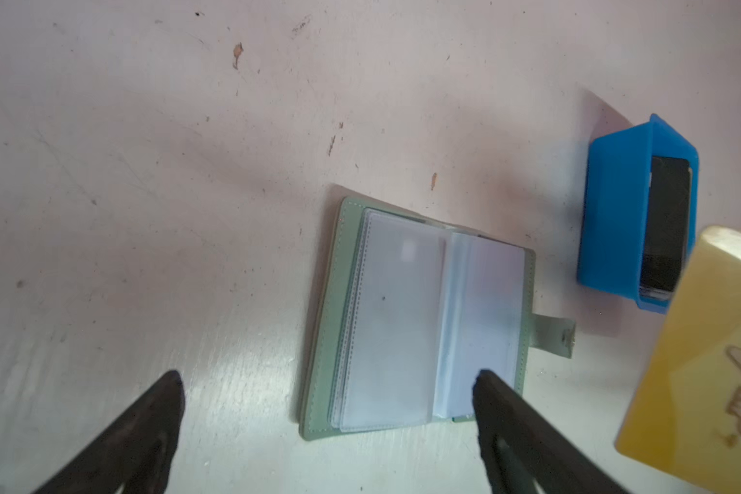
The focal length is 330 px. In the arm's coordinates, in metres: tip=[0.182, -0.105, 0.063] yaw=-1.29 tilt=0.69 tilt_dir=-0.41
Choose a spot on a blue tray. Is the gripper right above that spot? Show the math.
Blue tray: pixel (616, 217)
Going straight down, the gripper lands at: (266, 335)
Gap right in the image ≈ 0.254 m
Gap up in the image ≈ 0.050 m
Image right, in the arm's axes = (cos(yaw), sin(yaw)) = (cos(-1.29), sin(-1.29)) = (0.277, -0.961)
Image up, in the arm's axes = (-sin(yaw), cos(yaw)) = (0.961, 0.277)
Move = gap right × image right + gap up × image up = 0.254 × (0.277, -0.961) + 0.050 × (0.961, 0.277) = (0.118, -0.230) m
Target = tip + move = (0.182, -0.105) + (0.118, -0.230) = (0.300, -0.335) m
Length of the move = √(0.118² + (-0.230)²) = 0.259 m
Lined up (within 0.02 m)? 0.259 ≥ 0.02, so no
